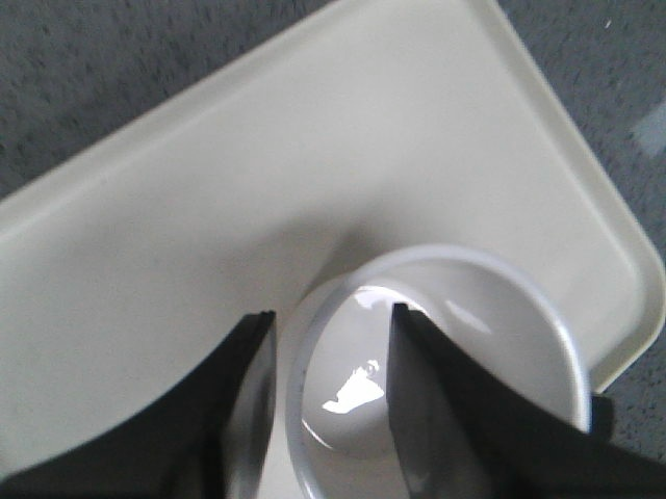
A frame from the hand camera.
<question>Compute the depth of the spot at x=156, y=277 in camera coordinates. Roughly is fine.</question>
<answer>Depth: 0.22 meters.</answer>
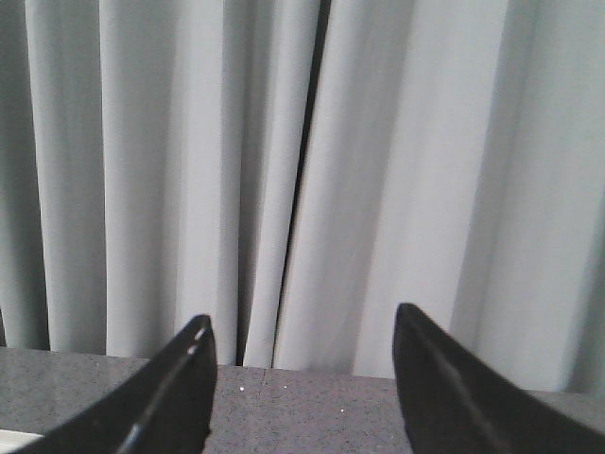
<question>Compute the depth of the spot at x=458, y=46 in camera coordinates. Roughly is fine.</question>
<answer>Depth: 0.57 meters.</answer>
